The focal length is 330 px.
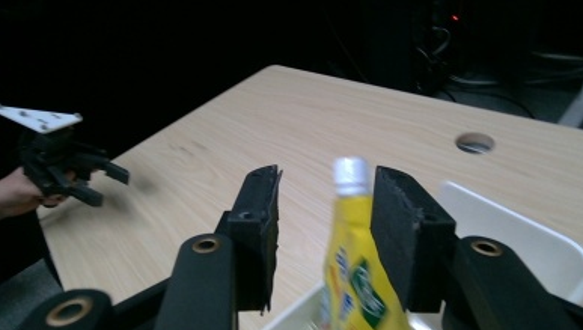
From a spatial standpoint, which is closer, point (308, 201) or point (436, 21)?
point (308, 201)

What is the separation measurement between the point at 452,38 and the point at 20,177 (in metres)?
1.82

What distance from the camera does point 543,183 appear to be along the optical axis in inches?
14.82

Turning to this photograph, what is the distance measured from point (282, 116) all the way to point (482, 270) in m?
0.59

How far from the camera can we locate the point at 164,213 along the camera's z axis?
50.4 cm

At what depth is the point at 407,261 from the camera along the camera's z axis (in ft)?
0.25

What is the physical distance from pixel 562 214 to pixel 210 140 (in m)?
0.54

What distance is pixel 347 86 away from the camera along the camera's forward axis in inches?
26.32

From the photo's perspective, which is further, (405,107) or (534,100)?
(534,100)

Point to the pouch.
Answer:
(356,296)

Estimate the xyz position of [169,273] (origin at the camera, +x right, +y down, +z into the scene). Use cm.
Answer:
(-15.3, 13.6, 41.0)

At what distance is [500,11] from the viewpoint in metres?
1.46

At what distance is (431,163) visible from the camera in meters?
0.45

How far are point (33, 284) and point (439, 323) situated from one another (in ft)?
5.48

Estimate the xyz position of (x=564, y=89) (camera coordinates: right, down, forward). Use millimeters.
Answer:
(1313, -363, 1559)

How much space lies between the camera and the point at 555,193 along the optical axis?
36.2 centimetres

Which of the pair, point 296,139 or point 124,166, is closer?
point 296,139

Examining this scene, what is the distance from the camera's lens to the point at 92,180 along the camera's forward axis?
2.087 ft
